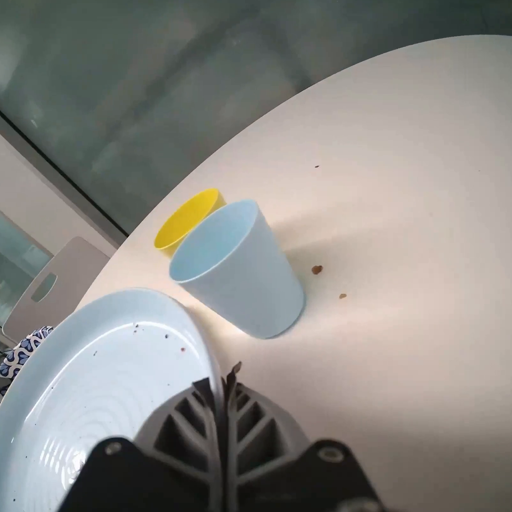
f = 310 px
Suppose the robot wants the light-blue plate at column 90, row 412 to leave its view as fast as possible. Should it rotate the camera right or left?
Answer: Right
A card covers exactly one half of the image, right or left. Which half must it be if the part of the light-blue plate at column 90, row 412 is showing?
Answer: Right
